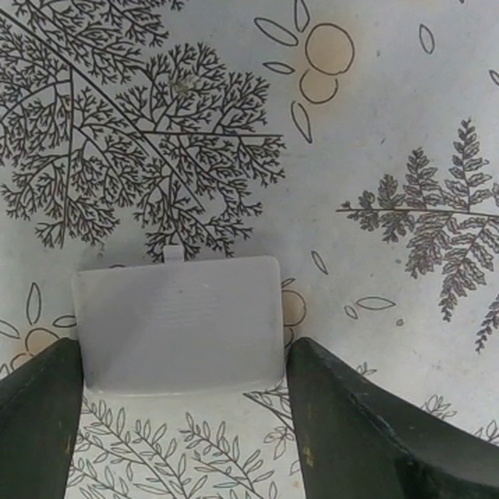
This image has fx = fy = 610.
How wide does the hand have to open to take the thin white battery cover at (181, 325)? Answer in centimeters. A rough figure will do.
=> 5 centimeters
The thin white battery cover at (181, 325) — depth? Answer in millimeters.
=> 145 millimeters
